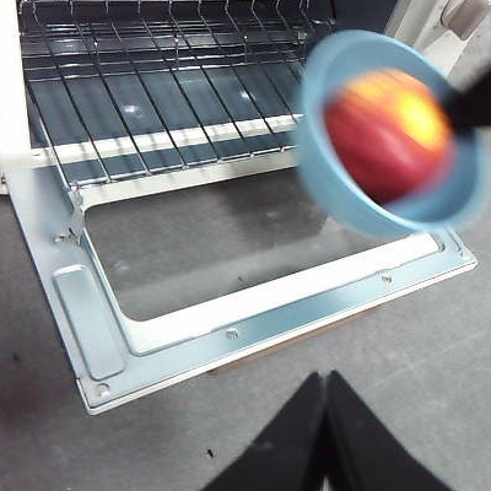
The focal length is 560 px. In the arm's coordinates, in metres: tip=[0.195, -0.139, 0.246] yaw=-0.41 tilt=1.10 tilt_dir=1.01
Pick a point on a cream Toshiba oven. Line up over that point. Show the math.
Cream Toshiba oven: at (122, 82)
Spot straight below the gripper: below the picture
Gap right in the picture ≈ -0.118 m
Gap up in the picture ≈ 0.340 m
Picture right, in the arm's axes = (cos(yaw), sin(yaw)) = (cos(-0.41), sin(-0.41)) = (0.917, -0.399)
Picture up, in the arm's axes = (-sin(yaw), cos(yaw)) = (0.399, 0.917)
Move = gap right × picture right + gap up × picture up = -0.118 × (0.917, -0.399) + 0.340 × (0.399, 0.917) = (0.027, 0.359) m
Target = tip + move = (0.195, -0.139) + (0.027, 0.359) = (0.222, 0.220) m
Distance to move = √(0.027² + 0.359²) = 0.360 m
Lined up to begin with (within 0.02 m)? 0.360 ≥ 0.02, so no
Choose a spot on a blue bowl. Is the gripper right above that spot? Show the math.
Blue bowl: at (347, 54)
Spot straight below the gripper: below the picture
Gap right in the picture ≈ 0.027 m
Gap up in the picture ≈ 0.237 m
Picture right, in the arm's axes = (cos(yaw), sin(yaw)) = (cos(-0.41), sin(-0.41)) = (0.917, -0.399)
Picture up, in the arm's axes = (-sin(yaw), cos(yaw)) = (0.399, 0.917)
Move = gap right × picture right + gap up × picture up = 0.027 × (0.917, -0.399) + 0.237 × (0.399, 0.917) = (0.119, 0.207) m
Target = tip + move = (0.195, -0.139) + (0.119, 0.207) = (0.314, 0.068) m
Distance to move = √(0.119² + 0.207²) = 0.239 m
Lined up (within 0.02 m)? 0.239 ≥ 0.02, so no
